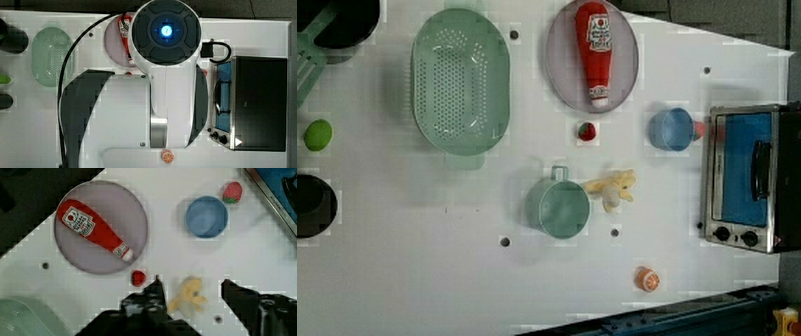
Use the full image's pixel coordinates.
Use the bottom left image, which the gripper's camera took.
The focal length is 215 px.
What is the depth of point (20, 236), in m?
1.272
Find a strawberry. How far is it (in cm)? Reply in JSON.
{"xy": [232, 191], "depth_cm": 56.4}
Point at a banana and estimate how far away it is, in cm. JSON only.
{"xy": [189, 295], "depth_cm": 59.5}
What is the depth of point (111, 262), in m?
0.586
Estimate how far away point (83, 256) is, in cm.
58.6
